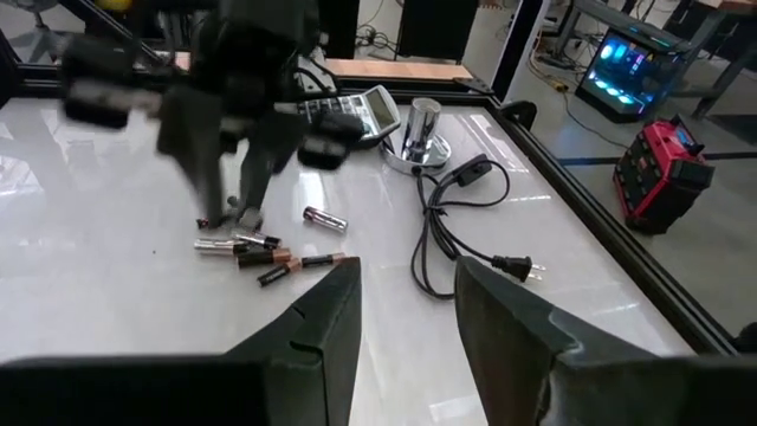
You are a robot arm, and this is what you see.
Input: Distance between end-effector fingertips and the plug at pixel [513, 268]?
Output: 304 mm
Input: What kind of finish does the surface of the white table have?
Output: Smooth and glossy
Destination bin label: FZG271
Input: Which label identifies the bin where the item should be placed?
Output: FZG271
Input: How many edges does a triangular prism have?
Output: A triangular prism has nine edges.
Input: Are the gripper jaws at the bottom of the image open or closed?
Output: The gripper jaws are open.
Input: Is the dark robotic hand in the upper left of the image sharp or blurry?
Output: Blurry
